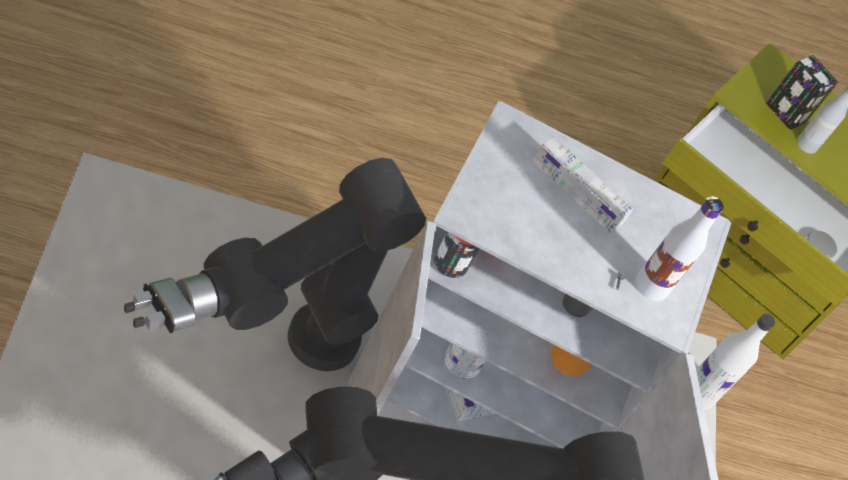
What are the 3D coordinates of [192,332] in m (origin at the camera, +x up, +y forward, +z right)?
(-0.177, 2.529, -0.443)

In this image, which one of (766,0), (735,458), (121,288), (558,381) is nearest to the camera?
(558,381)

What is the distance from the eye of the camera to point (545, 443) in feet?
8.53

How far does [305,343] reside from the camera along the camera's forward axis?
8.349 feet

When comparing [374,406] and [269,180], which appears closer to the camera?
[374,406]

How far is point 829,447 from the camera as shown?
3.68 m

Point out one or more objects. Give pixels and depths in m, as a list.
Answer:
- bottle [731,360]: 2.623 m

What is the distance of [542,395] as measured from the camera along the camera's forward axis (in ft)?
8.20

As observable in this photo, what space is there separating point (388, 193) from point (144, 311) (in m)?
0.62

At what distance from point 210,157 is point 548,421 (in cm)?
153.6

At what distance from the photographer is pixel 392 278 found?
2.73 metres

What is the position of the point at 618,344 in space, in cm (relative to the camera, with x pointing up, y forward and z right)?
(-18.0, 227.4, 33.5)

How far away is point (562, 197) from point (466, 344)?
321 mm

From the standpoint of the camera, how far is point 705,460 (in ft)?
6.65

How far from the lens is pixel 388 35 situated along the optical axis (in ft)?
13.46

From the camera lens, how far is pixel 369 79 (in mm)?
3974

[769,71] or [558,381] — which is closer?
[558,381]

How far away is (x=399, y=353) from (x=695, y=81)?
260.7cm
